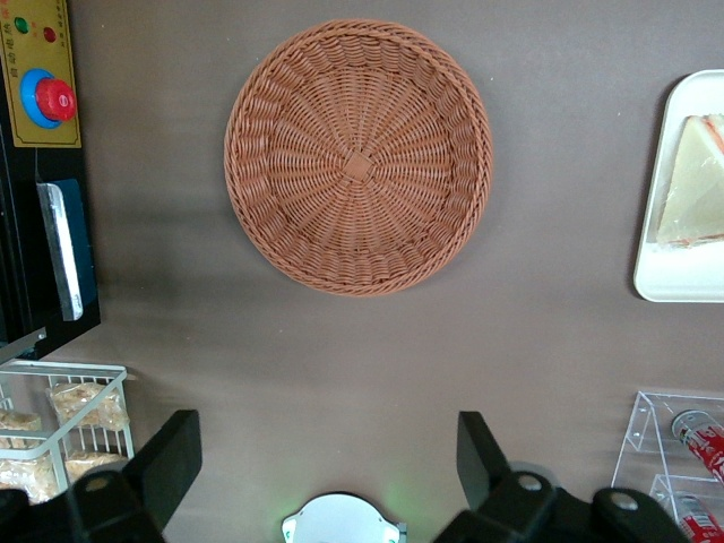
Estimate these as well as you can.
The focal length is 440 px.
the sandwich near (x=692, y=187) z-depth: 504 mm
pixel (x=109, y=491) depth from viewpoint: 103 mm
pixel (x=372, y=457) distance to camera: 664 mm
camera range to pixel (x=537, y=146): 508 mm
